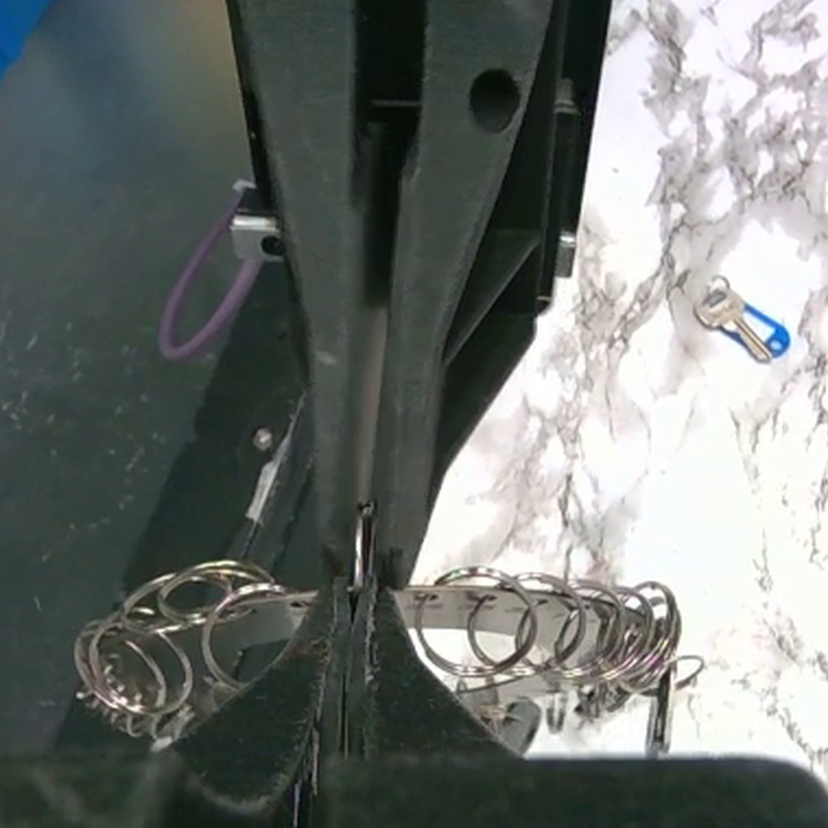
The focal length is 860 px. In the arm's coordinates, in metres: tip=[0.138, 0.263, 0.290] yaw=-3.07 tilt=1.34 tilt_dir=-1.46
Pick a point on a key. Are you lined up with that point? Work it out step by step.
Key: at (722, 309)
Going straight down, the gripper lands at: (474, 803)
Error right in the image ≈ 0.153 m
Error up in the image ≈ 0.261 m
Image right, in the arm's axes = (cos(yaw), sin(yaw)) = (cos(-3.07), sin(-3.07)) = (-0.997, -0.072)
Image up, in the arm's axes = (-sin(yaw), cos(yaw)) = (0.072, -0.997)
Move = error right × image right + error up × image up = 0.153 × (-0.997, -0.072) + 0.261 × (0.072, -0.997) = (-0.134, -0.271) m
Goal = tip + move = (0.138, 0.263) + (-0.134, -0.271) = (0.004, -0.008) m
Distance to move = √((-0.134)² + (-0.271)²) = 0.302 m
Lined up (within 0.02 m)? 0.302 ≥ 0.02, so no
